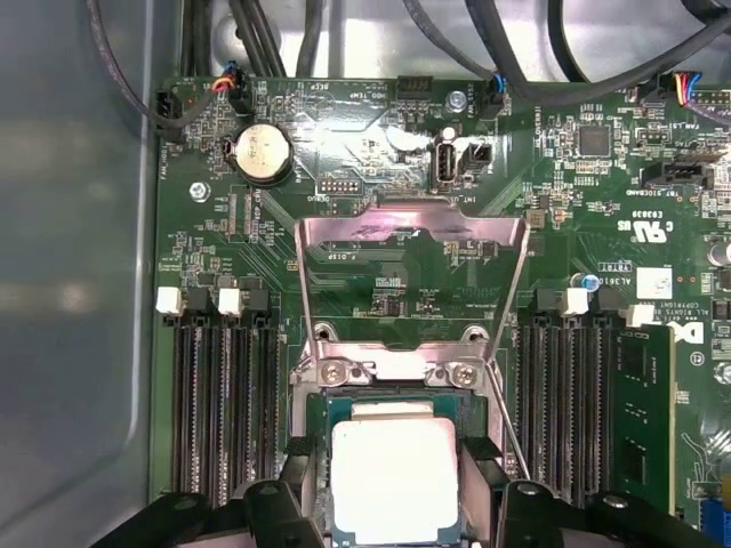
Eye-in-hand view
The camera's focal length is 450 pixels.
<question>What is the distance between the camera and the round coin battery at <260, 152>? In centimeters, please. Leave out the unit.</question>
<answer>16.3</answer>
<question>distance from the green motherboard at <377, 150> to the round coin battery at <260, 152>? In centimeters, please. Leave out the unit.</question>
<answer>4.3</answer>
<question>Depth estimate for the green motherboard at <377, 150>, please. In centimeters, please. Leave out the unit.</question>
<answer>16.9</answer>
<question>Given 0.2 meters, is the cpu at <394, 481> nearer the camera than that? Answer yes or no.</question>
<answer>yes</answer>
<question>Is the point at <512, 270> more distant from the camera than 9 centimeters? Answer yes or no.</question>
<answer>yes</answer>
